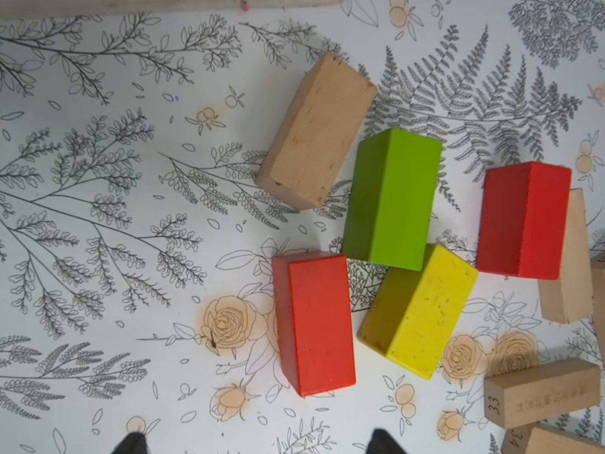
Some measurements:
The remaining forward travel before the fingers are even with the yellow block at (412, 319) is 7.6 centimeters.
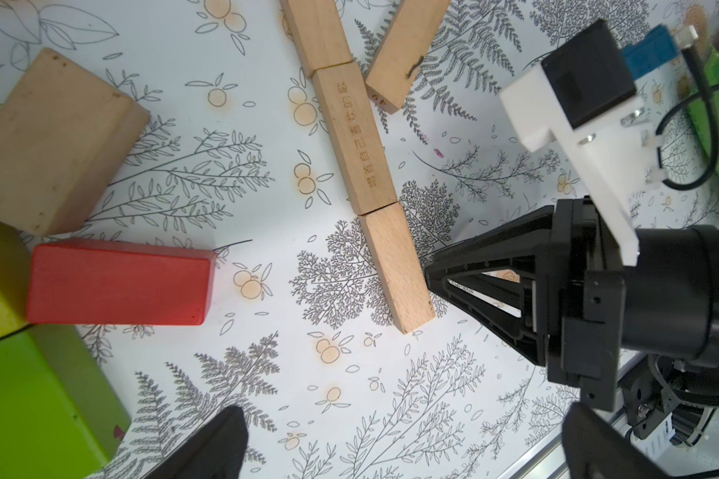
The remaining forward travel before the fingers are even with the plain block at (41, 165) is 5.4 centimeters.
